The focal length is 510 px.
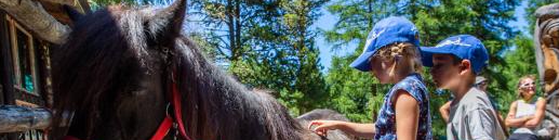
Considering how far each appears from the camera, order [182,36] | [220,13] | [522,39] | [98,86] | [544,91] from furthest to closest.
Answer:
[522,39], [220,13], [544,91], [182,36], [98,86]

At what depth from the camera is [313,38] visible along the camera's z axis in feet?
59.1

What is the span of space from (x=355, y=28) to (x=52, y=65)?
17802 mm

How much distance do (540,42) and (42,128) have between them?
357 inches

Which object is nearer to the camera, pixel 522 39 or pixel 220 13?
pixel 220 13

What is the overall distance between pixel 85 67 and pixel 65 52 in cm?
12

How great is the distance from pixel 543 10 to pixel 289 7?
9603mm

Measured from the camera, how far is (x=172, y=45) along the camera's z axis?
71.6 inches

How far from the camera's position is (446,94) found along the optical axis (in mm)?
17574

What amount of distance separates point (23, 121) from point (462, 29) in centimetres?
1704

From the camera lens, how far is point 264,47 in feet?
56.1

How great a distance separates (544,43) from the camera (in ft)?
32.0

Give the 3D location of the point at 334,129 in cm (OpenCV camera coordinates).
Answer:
(32, 35, 300)

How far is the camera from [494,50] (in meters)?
18.6

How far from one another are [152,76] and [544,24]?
949 centimetres

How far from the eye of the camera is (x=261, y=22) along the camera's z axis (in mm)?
17695

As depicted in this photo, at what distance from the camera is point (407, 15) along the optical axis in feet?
61.5

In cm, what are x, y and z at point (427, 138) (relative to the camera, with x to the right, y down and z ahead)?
(63, 29, 219)

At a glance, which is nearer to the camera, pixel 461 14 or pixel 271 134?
pixel 271 134

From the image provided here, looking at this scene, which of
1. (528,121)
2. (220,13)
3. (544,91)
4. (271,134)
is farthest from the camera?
(220,13)

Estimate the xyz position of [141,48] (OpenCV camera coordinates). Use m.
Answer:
(-0.47, -0.07, 1.69)

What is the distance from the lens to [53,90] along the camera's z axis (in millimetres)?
1723

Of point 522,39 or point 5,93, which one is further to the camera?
point 522,39
